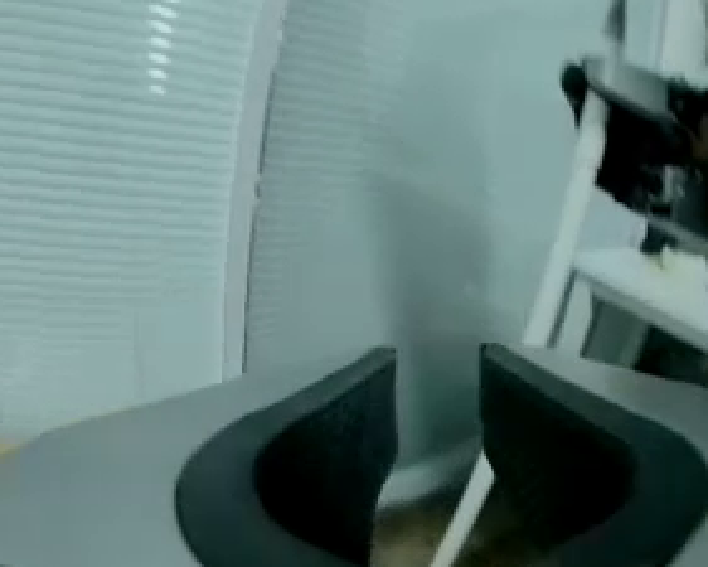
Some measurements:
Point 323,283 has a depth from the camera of 27.9 in.
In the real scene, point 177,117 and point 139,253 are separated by 8.2 in, point to point.
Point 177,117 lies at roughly 19.5 in from the camera.
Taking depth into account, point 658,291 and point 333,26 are 36.7 in apart.
